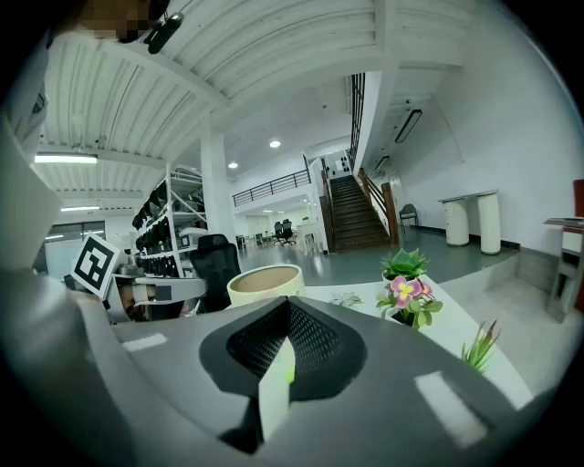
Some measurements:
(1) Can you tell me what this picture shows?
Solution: A fisheye view over a grey gripper shows a large white-walled indoor space with a wooden-railed staircase, office chairs, shelving, a beige round container and some potted plants in the foreground.
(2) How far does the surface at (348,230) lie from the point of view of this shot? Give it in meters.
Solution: 3.18
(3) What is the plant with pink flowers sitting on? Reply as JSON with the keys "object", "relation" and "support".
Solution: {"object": "plant with pink flowers", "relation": "on", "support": "white surface"}
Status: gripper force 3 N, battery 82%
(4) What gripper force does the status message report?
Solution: 3 N
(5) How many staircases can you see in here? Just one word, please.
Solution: One
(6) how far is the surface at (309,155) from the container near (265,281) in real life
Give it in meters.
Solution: 6.48
